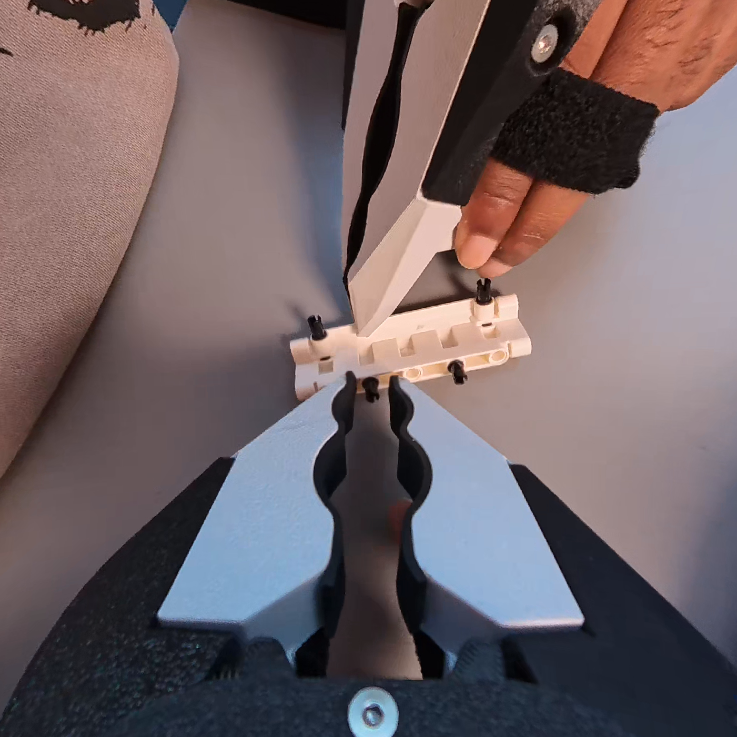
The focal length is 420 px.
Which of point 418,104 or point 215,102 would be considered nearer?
point 418,104

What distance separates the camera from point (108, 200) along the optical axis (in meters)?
0.19

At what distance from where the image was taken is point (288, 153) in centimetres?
21.2

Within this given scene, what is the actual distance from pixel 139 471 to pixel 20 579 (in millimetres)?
60

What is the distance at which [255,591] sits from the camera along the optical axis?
0.06 m

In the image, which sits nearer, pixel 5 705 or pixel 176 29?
pixel 5 705

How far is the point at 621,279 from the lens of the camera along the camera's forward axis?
6.68 inches

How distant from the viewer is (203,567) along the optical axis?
68mm

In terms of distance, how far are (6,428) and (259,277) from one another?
11.4cm

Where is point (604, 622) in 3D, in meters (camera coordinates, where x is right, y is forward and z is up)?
(0.035, 0.059, -0.038)

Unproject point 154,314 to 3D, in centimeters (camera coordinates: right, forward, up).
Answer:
(-9.3, 19.1, 2.1)

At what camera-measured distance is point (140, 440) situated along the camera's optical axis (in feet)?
0.56

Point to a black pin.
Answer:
[370,389]

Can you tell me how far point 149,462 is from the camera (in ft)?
0.55

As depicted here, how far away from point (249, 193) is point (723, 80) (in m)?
0.21

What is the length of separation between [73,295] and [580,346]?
204mm

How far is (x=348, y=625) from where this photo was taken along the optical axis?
13.8 centimetres

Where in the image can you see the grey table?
[636, 351]

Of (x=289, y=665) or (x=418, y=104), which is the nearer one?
(x=289, y=665)
